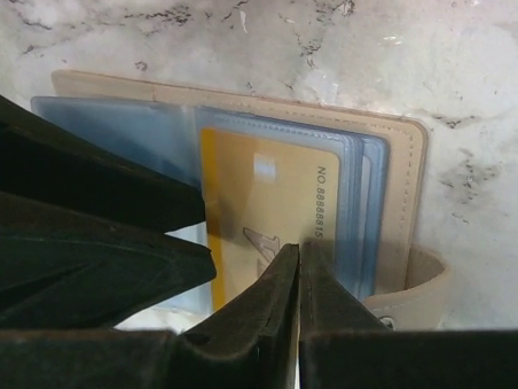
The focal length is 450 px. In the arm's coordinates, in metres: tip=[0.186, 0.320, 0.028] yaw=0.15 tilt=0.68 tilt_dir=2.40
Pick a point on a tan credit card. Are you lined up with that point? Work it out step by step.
Tan credit card: pixel (268, 191)
Where the gripper would land if lowered straight down: (322, 237)
Gap right in the image: about -0.014 m
Gap up in the image: about 0.019 m
Image right, in the arm's axes = (cos(yaw), sin(yaw)) = (cos(0.15), sin(0.15)) = (0.989, 0.149)
Image up, in the arm's axes = (-sin(yaw), cos(yaw)) = (-0.149, 0.989)
Move = gap right * image right + gap up * image up = -0.014 * (0.989, 0.149) + 0.019 * (-0.149, 0.989) = (-0.017, 0.017) m
New position = tip + move = (0.186, 0.320) + (-0.017, 0.017) = (0.169, 0.337) m
Length of the move = sqrt((-0.017)^2 + 0.017^2) = 0.024 m
Lined up (within 0.02 m)? 0.024 >= 0.02, so no
